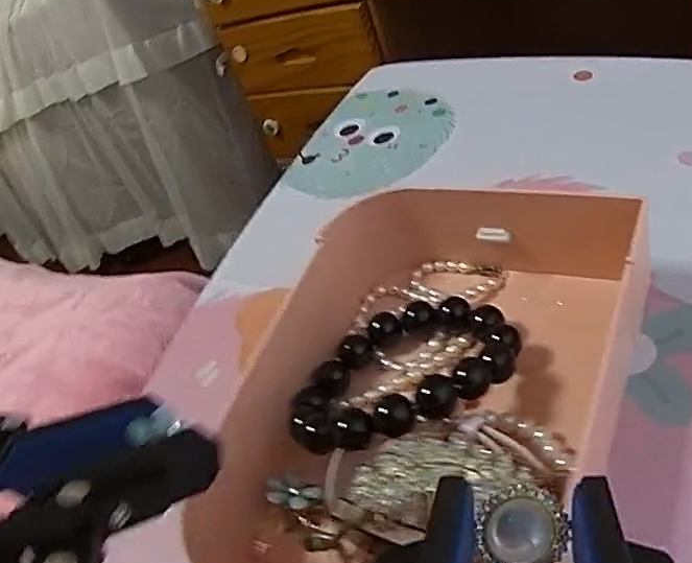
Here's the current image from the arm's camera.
Say how far the round pearl brooch at (524, 532) is from the spot at (205, 38). In cm, please. Round it.
Answer:
127 centimetres
what is the distance from camera to the spot at (360, 95) minus the distance to the spot at (653, 148)
In cm, please. Round it.
Answer:
15 centimetres
Looking at this photo, what's the depth of the pink box at (628, 279)? In cm, please. Round it.
Answer:
20 centimetres
